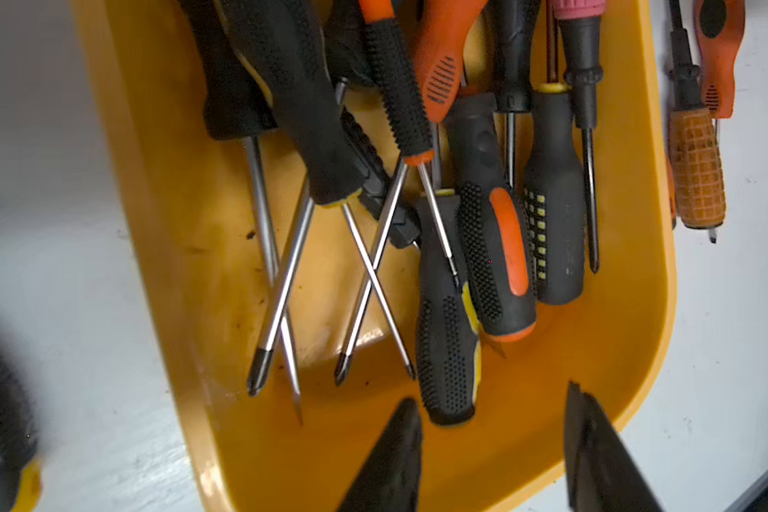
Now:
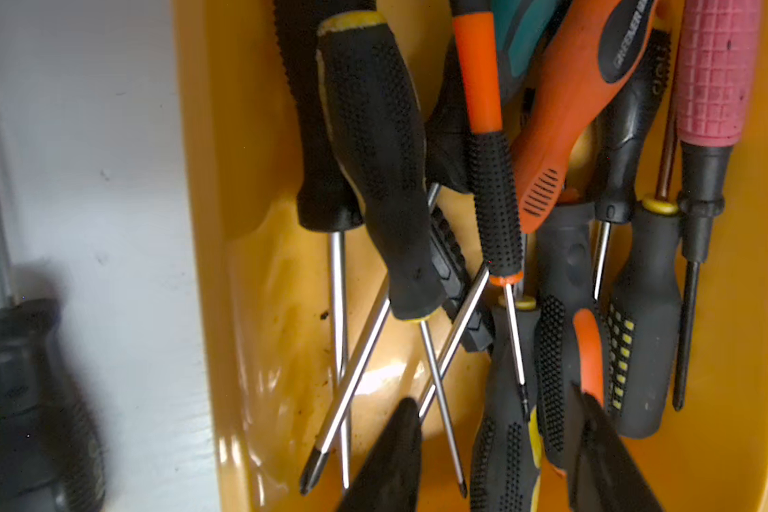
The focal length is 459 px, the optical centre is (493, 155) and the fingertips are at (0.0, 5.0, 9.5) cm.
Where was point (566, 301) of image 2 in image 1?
[481, 183]
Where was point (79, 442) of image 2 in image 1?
out of view
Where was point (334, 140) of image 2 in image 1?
[230, 30]
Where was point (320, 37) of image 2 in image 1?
out of view
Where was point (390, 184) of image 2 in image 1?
[292, 67]
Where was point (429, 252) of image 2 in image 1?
[343, 141]
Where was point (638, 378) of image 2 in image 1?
[556, 246]
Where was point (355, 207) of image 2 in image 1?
[262, 103]
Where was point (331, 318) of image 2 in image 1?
[257, 227]
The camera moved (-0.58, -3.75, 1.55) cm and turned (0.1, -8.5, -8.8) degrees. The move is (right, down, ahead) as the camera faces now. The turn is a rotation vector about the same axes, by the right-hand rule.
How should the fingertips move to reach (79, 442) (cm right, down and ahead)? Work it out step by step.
Same point in image 1: out of view, so can't triangulate
Depth by eye ≈ 13.3 cm
Right of the camera ≈ -12.1 cm
Down from the camera ≈ 7.8 cm
Offset = (right, down, depth) − fingertips = (-12.1, 7.8, 13.3) − (0.0, 5.0, 9.5) = (-12.1, 2.8, 3.8) cm
Between the fingers? no
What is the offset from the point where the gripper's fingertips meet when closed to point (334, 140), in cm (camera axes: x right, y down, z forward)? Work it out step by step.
Same point in image 1: (230, 30)
Lens distortion: small
With the camera's turn undone = (230, 30) rotated by (-0.1, 8.5, 8.8) degrees = (334, 8)
Parallax in y = 8 − 140 = -132 px
Pixels from centre = 8 − 155 = -147 px
Depth = (focal length × move down − pixels from centre × move ahead) / parallax = (459 × (-3.75) − (-147) × 1.55) / (-132) = (-1721.25 − (-227.85)) / (-132) = -1493.4 / (-132) = 11.3 cm
Right of the camera = (x − centre x) × depth / focal length = (334 − 493) × 11.3 / 459 = -3.9 cm
Down from the camera = (y − centre y) × depth / focal length = (140 − 155) × 11.3 / 459 = -0.4 cm
Offset = (right, down, depth) − fingertips = (-3.9, -0.4, 11.3) − (0.0, 5.0, 9.5) = (-3.9, -5.4, 1.8) cm
Between the fingers? no
